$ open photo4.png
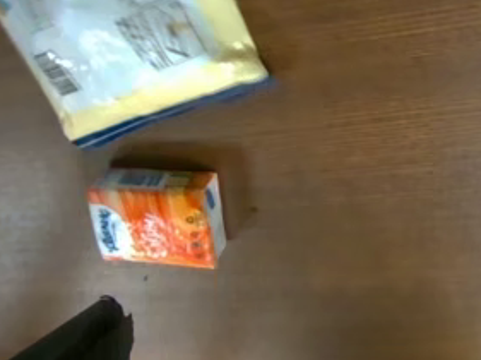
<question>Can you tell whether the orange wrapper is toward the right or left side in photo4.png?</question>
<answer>left</answer>
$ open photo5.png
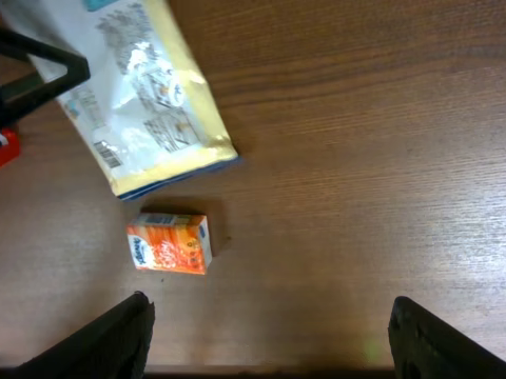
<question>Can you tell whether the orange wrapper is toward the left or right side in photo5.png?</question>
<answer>left</answer>
